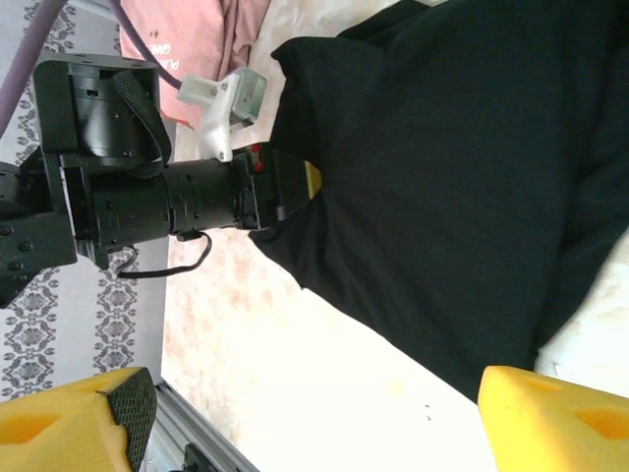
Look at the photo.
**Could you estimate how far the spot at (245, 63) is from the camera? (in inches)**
It's about 20.4 in away.

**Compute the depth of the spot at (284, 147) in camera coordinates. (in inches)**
It's 14.6 in away.

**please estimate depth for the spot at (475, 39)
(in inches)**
Roughly 10.0 in.

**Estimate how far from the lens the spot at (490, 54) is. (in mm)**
The depth is 248 mm.

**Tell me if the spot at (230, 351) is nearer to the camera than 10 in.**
Nope.

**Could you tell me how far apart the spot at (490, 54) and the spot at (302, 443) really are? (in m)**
My estimate is 0.387 m.

